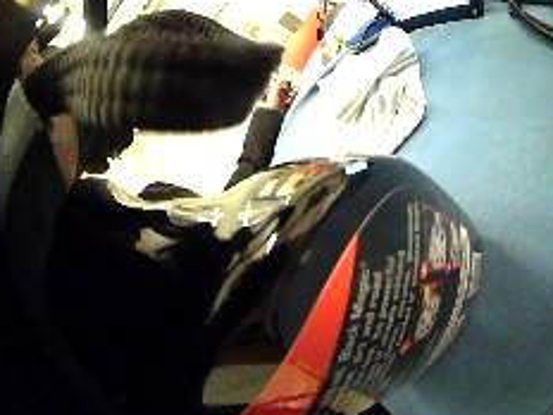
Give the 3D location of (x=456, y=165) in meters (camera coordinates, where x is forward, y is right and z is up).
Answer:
(0.079, 0.114, 0.024)

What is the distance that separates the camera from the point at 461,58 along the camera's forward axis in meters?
0.069

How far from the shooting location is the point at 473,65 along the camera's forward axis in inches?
2.36

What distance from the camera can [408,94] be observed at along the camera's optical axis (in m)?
0.110

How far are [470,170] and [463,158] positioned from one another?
1.1cm

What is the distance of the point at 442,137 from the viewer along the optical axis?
0.091 metres

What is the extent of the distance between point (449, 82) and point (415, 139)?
2.50 inches

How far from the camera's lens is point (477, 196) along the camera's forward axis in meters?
0.065

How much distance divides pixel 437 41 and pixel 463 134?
5.18 inches

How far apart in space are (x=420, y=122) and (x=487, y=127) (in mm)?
57

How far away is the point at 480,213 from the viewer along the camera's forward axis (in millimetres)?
62

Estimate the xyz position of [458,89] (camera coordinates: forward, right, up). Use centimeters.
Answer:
(7.6, 13.6, 9.0)

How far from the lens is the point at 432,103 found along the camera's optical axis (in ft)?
0.327

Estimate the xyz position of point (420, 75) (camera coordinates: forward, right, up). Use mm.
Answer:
(112, 134, 128)

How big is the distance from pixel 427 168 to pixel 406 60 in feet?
0.371

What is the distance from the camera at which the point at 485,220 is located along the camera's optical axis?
5.9 centimetres

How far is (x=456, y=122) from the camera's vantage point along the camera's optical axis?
0.080 meters

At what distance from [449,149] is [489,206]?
0.166 ft
